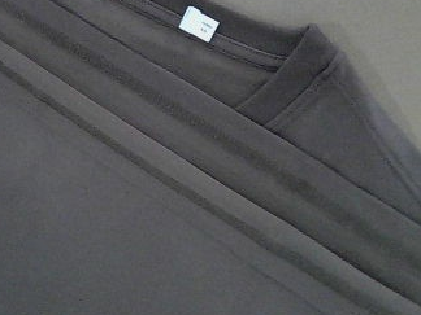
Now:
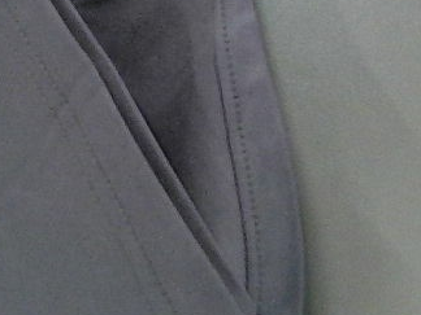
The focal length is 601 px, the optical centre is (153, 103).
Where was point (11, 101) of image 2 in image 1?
[28, 162]
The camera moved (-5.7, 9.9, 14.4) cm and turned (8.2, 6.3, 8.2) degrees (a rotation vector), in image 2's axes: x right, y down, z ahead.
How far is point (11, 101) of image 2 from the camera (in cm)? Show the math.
Same point in image 1: (28, 162)
Lens distortion: small
Without the rotation = (28, 162) rotated by (-8.2, -6.3, -8.2) degrees = (-30, 277)
Parallax in y = 277 − 101 = 176 px
Pixels from centre = 277 − 103 = 174 px
Depth = (focal length × move down − pixels from centre × move ahead) ÷ parallax = (601 × 9.9 − 174 × 14.4) ÷ 176 = (5949.9 − 2505.6) ÷ 176 = 3444.3 ÷ 176 = 19.6 cm
